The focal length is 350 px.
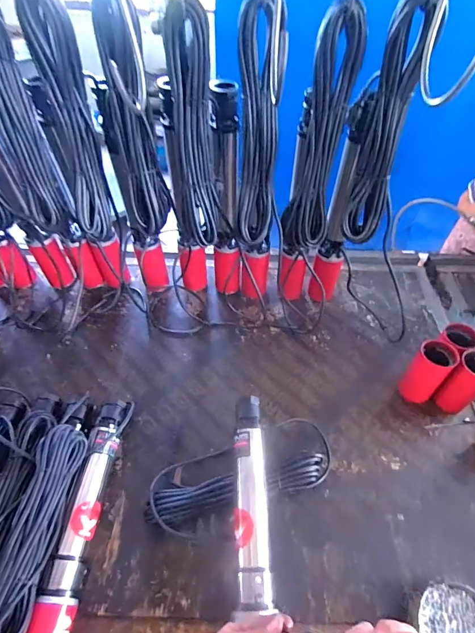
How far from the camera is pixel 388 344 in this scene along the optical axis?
96.9cm

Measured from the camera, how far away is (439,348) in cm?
79.9

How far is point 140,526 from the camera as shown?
640 mm

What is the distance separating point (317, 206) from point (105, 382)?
2.058 ft

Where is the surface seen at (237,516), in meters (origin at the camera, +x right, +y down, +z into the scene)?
(0.001, 0.354, 0.585)

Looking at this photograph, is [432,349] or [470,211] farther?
[470,211]

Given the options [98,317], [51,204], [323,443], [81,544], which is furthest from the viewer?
[98,317]

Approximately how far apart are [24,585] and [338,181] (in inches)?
37.64

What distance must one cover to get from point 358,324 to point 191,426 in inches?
22.16

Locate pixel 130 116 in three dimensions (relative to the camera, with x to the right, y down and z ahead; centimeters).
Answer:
(-16.5, -30.7, 57.4)

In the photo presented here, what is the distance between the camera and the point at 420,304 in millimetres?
1072

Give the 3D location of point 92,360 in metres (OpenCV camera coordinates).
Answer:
(-0.388, 0.121, 0.935)

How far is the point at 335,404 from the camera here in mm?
836

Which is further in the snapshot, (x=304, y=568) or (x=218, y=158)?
(x=218, y=158)

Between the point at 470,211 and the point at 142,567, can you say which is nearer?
the point at 142,567

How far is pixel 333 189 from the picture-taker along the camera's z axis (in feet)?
2.733

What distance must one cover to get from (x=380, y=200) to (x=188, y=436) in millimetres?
616

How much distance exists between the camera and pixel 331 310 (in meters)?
1.042

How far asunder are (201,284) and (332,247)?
0.403 meters

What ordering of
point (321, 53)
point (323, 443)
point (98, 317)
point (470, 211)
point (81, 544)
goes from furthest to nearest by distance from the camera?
point (470, 211), point (98, 317), point (323, 443), point (81, 544), point (321, 53)

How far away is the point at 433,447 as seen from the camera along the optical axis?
75.6cm

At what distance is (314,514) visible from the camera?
2.159 ft

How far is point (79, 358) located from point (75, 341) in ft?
0.182
